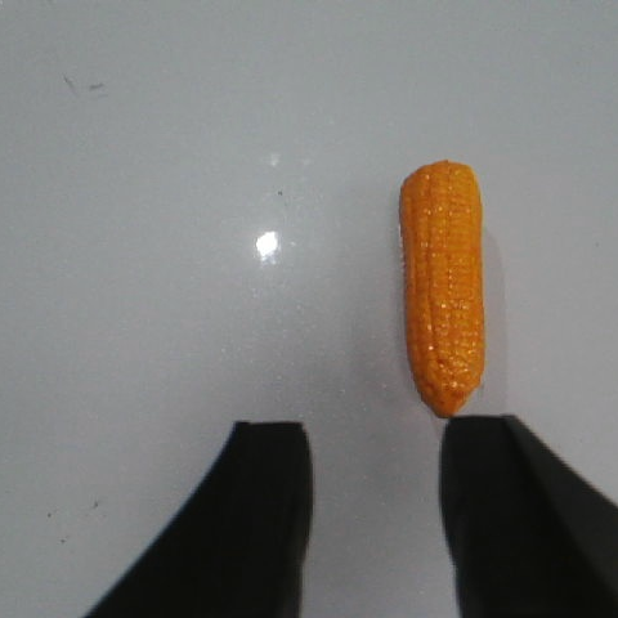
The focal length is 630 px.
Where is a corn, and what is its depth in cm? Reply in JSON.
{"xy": [440, 211], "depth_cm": 31.6}
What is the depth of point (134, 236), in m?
0.380
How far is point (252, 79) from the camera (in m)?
0.424
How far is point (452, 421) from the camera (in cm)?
11.3
